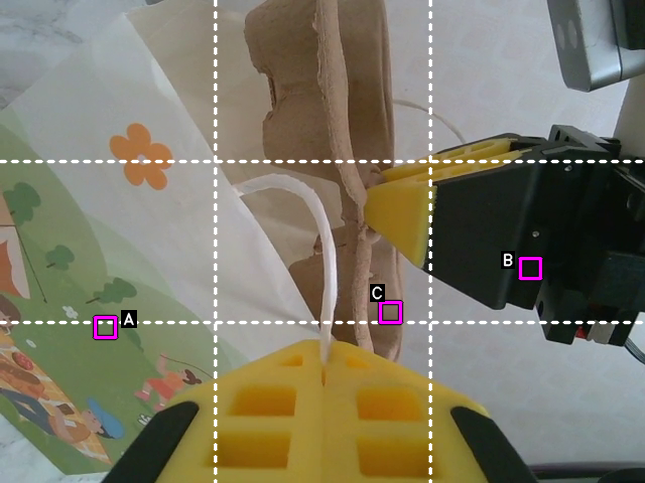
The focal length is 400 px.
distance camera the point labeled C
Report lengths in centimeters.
Roughly 22.1 cm.
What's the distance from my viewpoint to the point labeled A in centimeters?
About 20.8 cm from the camera.
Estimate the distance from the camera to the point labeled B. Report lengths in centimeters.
14.8 cm from the camera.
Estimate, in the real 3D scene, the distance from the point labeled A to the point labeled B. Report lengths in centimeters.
Just about 20.6 cm.
